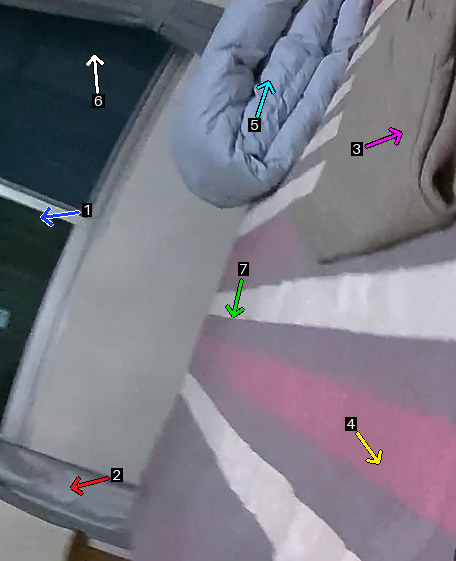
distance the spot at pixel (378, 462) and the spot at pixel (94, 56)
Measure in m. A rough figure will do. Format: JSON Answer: {"result_m": 2.0}
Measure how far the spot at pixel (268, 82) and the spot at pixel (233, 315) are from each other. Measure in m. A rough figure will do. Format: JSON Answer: {"result_m": 0.5}
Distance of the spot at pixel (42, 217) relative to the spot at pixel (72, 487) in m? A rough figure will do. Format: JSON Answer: {"result_m": 0.9}
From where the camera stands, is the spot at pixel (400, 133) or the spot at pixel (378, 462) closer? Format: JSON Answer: {"result": "spot at pixel (378, 462)"}
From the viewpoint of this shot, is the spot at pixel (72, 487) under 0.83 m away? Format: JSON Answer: {"result": false}
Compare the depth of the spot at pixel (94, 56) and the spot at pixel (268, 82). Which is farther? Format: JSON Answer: {"result": "spot at pixel (94, 56)"}
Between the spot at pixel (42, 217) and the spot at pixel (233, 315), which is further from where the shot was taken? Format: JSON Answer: {"result": "spot at pixel (42, 217)"}
